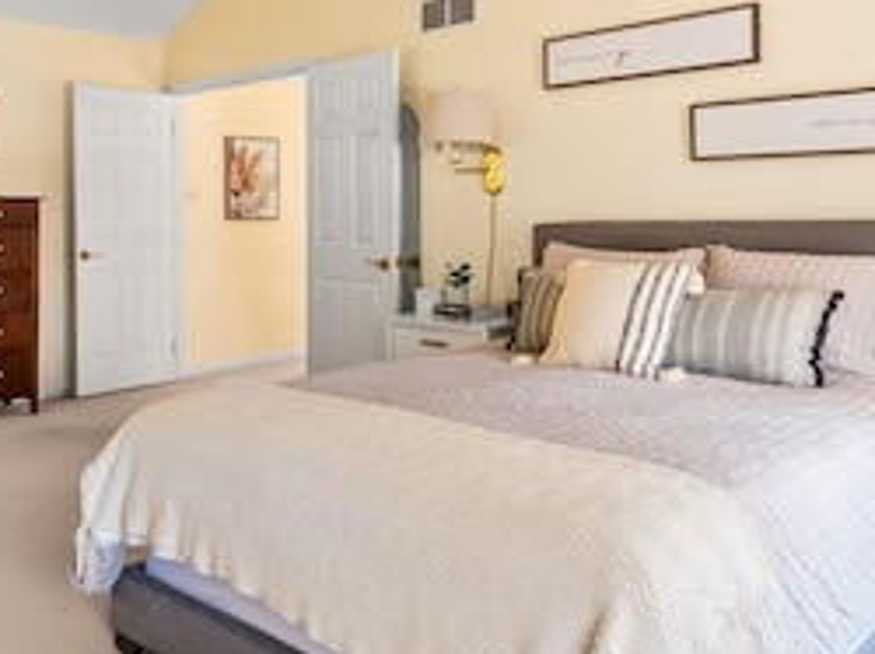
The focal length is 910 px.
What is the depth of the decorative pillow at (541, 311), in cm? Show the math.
Edge pixels: (544, 268), (530, 354)
Actual size ~ 33.9 cm
Size in pixels = sqrt((544 - 530)**2 + (354 - 268)**2) = 87 px
Depth = focal length * actual size / size in pixels = 910 * 33.9 / 87 = 354.6 cm
